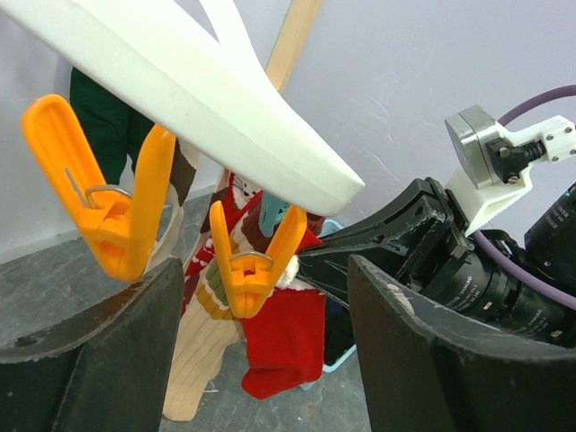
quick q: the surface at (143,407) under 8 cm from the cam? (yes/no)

no

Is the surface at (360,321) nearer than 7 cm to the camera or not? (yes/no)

no

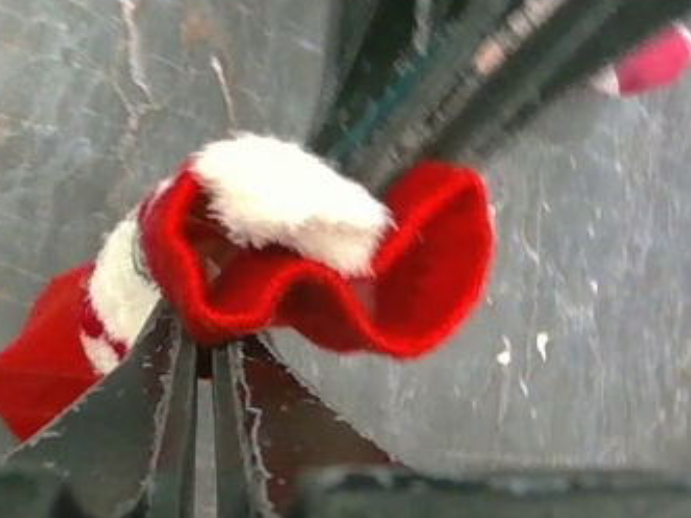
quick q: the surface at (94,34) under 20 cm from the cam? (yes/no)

no

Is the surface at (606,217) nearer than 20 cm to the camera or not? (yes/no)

no

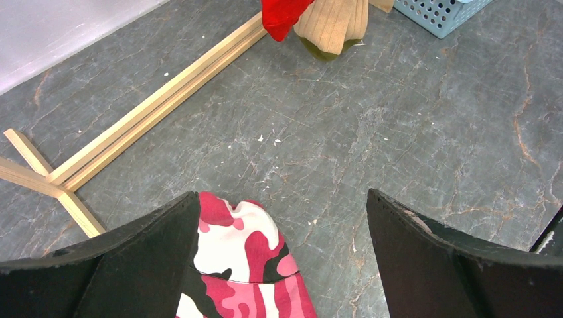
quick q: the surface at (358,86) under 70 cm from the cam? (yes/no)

yes

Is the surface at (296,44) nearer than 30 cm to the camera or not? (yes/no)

no

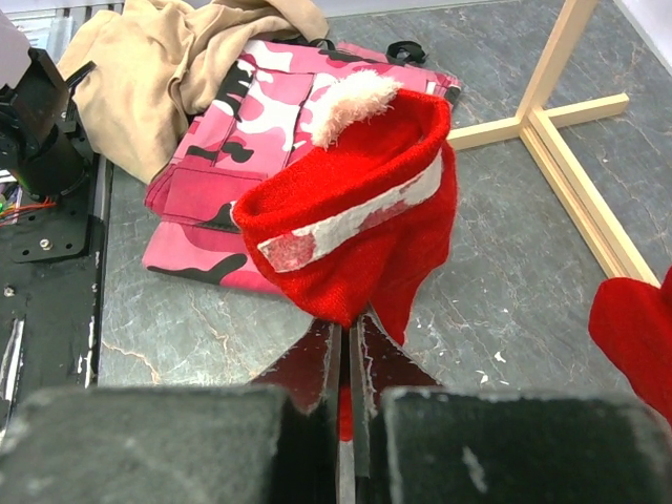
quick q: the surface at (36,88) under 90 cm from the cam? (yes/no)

yes

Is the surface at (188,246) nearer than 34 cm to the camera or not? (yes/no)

no

